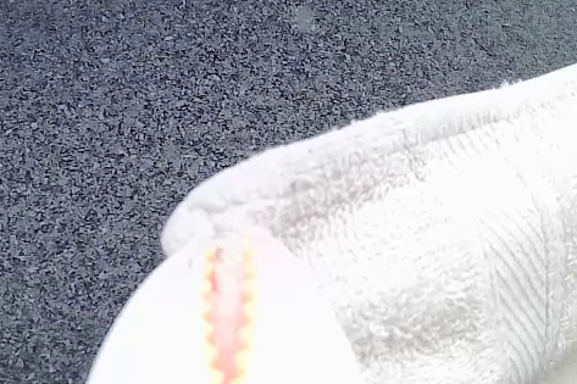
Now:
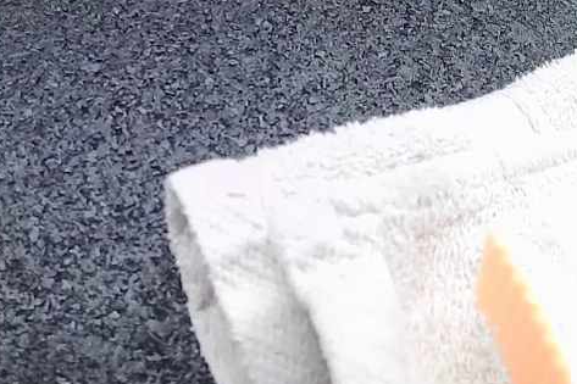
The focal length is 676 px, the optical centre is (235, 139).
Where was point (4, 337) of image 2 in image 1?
out of view
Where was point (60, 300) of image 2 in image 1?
out of view
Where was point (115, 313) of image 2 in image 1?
out of view
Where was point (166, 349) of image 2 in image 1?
out of view
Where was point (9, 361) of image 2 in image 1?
out of view
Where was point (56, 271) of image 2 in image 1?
out of view
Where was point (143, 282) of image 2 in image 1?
out of view
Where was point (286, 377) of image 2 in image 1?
out of view
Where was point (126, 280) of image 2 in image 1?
out of view
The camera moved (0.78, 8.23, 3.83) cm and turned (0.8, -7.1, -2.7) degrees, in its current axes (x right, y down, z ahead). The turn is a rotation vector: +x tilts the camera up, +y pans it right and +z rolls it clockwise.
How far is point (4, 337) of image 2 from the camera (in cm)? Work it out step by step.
Match in image 1: out of view, so can't triangulate
Estimated depth ≈ 13.0 cm
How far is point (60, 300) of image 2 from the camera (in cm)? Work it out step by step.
Match in image 1: out of view, so can't triangulate
Estimated depth ≈ 13.6 cm
